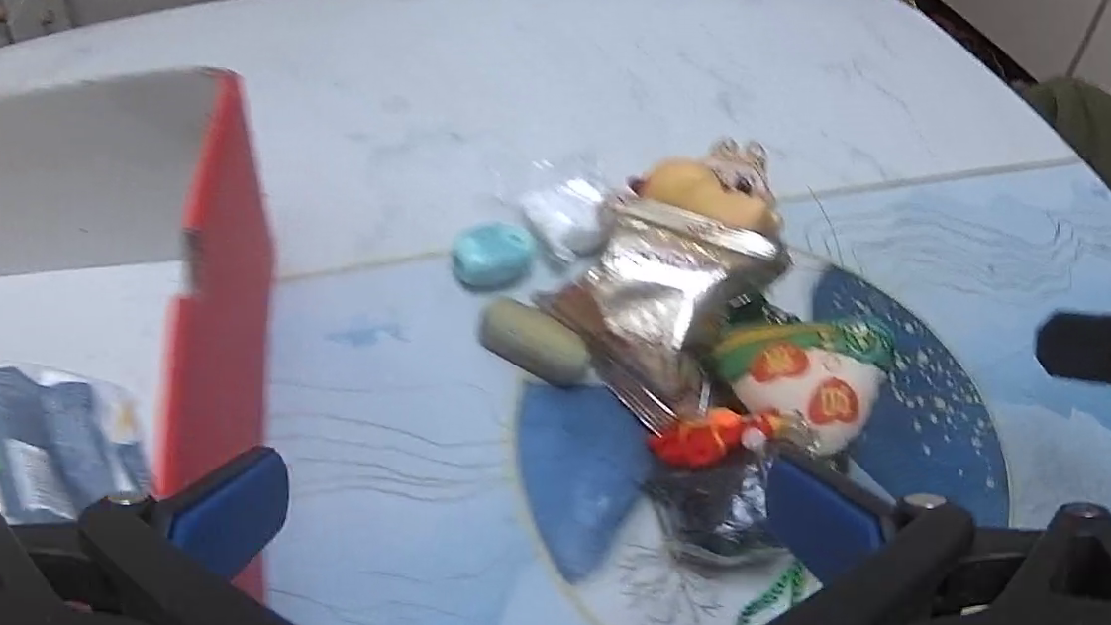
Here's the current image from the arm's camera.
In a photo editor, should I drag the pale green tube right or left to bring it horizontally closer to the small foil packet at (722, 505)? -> right
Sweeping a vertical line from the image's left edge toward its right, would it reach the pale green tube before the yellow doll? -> yes
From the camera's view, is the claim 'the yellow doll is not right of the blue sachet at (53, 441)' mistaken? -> yes
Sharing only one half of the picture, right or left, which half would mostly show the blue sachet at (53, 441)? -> left
